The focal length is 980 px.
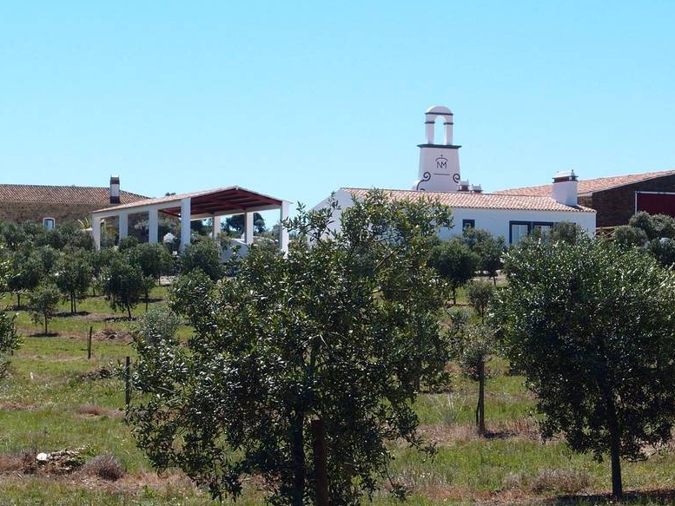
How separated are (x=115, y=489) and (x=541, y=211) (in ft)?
183

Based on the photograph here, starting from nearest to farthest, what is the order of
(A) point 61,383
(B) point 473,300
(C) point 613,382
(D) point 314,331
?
(D) point 314,331, (C) point 613,382, (A) point 61,383, (B) point 473,300

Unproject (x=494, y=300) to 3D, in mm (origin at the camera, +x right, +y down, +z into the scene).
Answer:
(3277, 996, 20293)

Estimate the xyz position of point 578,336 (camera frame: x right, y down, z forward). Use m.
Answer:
(4.70, 1.63, 18.99)

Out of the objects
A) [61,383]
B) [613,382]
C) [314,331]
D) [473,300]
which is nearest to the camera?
[314,331]

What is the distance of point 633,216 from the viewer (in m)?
73.1

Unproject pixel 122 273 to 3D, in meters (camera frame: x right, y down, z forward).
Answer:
(-11.00, 1.07, 50.26)

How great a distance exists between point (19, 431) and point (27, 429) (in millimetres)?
532

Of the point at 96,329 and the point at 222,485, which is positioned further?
the point at 96,329

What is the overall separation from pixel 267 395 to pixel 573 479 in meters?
11.4

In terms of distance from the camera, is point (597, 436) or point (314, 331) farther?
point (597, 436)

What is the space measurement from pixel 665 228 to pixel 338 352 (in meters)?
64.9

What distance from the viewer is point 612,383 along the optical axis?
1882 cm

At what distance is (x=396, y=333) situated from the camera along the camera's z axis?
11.0 m

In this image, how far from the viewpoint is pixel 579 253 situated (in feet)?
63.4

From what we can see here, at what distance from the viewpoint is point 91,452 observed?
935 inches

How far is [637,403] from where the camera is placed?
1926 cm

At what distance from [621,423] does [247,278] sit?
10.2 metres

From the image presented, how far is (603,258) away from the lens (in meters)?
19.2

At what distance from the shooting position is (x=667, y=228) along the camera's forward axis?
234ft

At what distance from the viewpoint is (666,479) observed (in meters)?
20.5

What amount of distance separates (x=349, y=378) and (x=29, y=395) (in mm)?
23395

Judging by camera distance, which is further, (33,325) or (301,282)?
(33,325)
